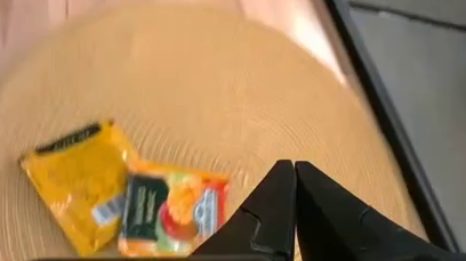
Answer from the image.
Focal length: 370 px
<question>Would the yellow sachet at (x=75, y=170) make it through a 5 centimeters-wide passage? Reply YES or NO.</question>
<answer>NO</answer>
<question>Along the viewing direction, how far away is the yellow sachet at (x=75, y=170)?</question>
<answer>23.1 centimeters</answer>
